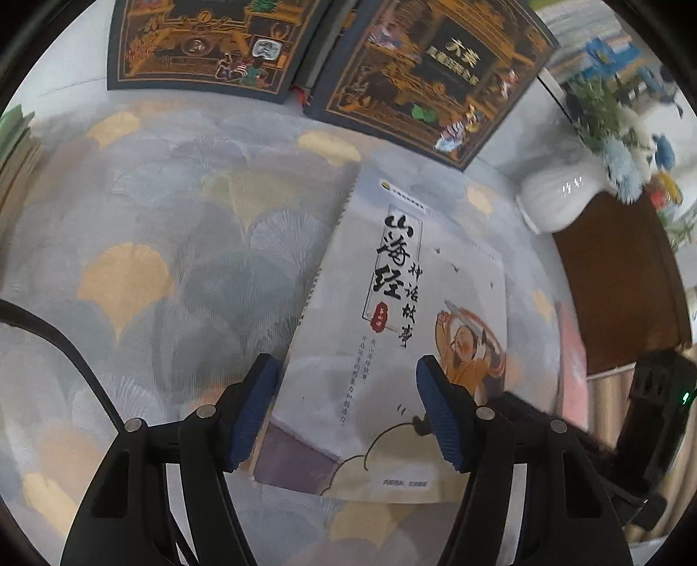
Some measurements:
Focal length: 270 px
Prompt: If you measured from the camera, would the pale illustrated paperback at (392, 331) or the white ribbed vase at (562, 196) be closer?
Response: The pale illustrated paperback.

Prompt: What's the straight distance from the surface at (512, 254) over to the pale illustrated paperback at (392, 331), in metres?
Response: 0.217 metres.

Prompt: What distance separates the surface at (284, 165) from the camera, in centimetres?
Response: 17.4 centimetres.

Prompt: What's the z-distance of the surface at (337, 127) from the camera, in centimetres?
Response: 21.8 centimetres.

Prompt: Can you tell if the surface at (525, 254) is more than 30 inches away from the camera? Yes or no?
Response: No.

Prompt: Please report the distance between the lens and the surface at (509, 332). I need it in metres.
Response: 0.211 metres.

